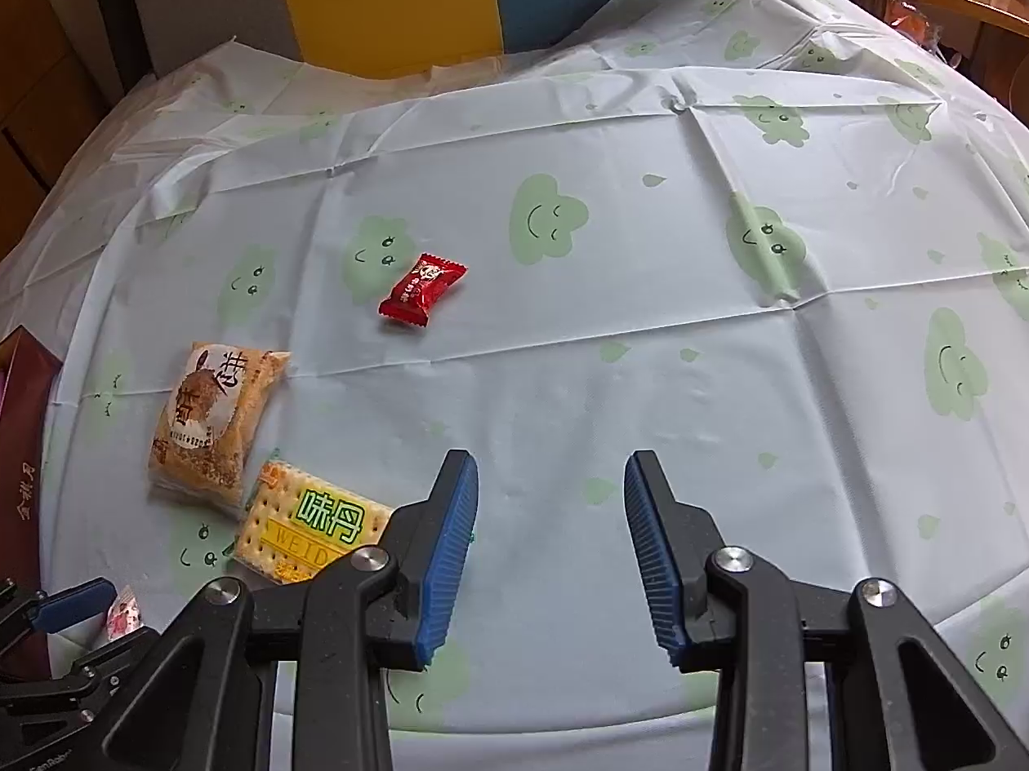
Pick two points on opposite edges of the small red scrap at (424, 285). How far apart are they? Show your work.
Real span: about 4.0 cm
Opposite edges: (399, 320), (444, 259)
Span in pixels = sqrt((444 - 399)^2 + (320 - 259)^2) = 76 px
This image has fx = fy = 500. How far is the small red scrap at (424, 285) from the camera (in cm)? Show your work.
Depth = focal length * real span / span in pixels = 500 * 4.0 / 76 = 26.3 cm
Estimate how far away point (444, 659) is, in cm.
15.8
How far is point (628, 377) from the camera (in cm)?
21.9
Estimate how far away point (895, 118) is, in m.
0.299
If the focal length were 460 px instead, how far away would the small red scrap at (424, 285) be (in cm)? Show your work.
Depth = focal length * real span / span in pixels = 460 * 4.0 / 76 = 24.2 cm
